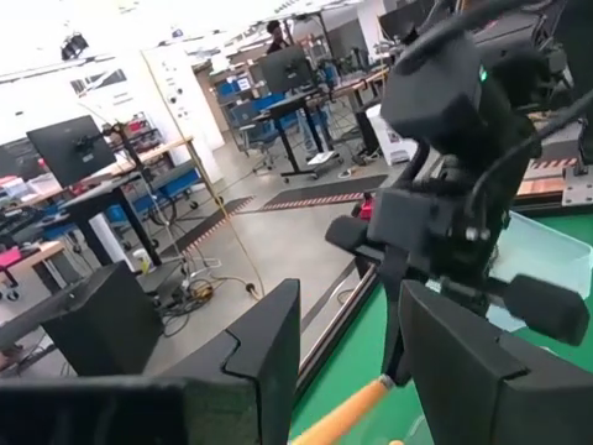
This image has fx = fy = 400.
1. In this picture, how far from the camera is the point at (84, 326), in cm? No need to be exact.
218
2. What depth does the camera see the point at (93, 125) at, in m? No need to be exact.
3.23
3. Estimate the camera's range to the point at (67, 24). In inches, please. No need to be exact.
181
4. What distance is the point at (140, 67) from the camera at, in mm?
5146
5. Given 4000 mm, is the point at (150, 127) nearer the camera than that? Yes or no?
No
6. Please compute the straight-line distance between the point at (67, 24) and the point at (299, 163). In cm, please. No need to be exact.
306
